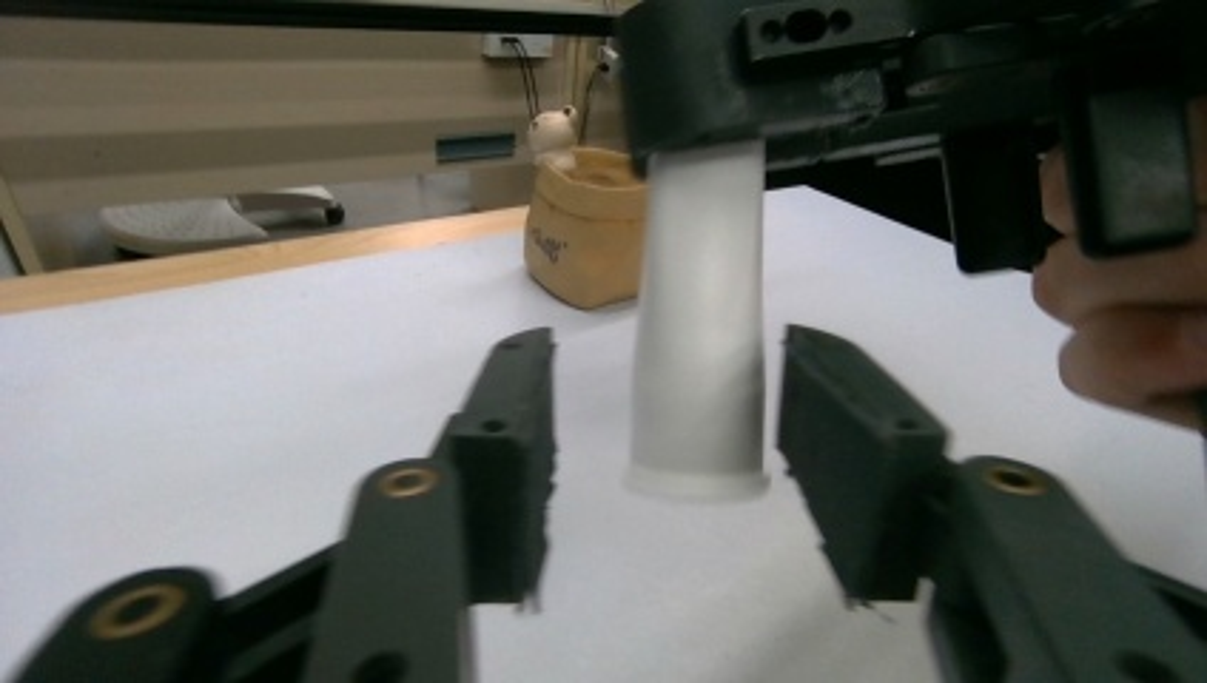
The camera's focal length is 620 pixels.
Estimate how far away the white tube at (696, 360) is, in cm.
10.8
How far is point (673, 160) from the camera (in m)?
0.11
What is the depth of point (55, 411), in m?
0.26
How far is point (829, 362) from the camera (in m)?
0.09
